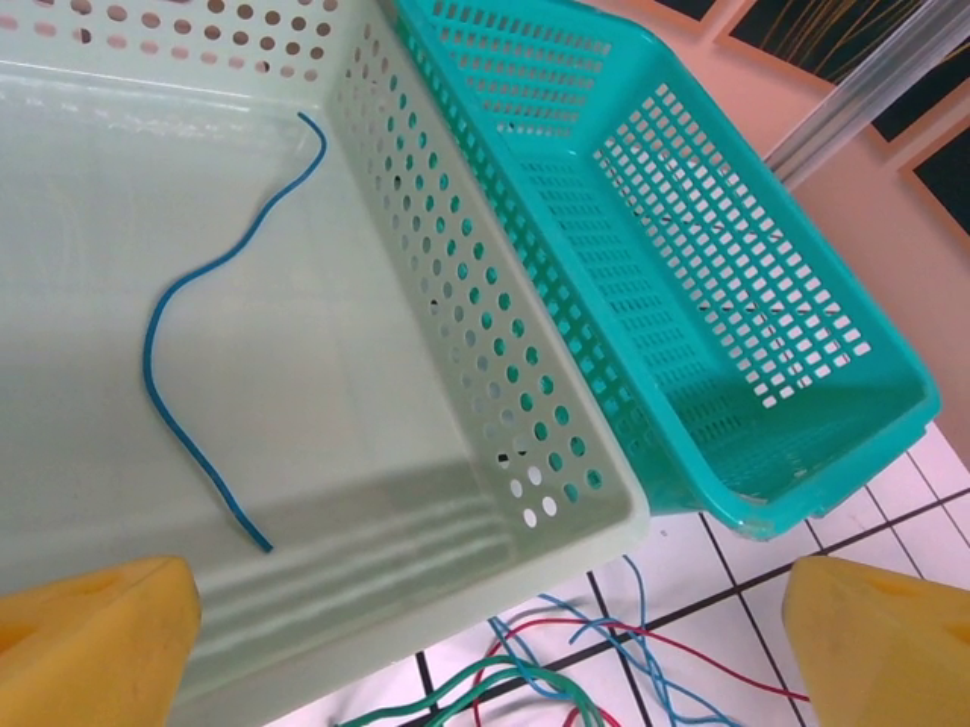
A person stands in front of the camera, facing it. Which of their hands, left or right, is nearer to the teal basket at [755, 386]?
A: left
B: right
Answer: A
If air were blown at the teal basket at [755, 386] from the outside inward toward the photo's middle, which way would the teal basket at [755, 386] be pushed, right or left?
A: left
B: right
Answer: A
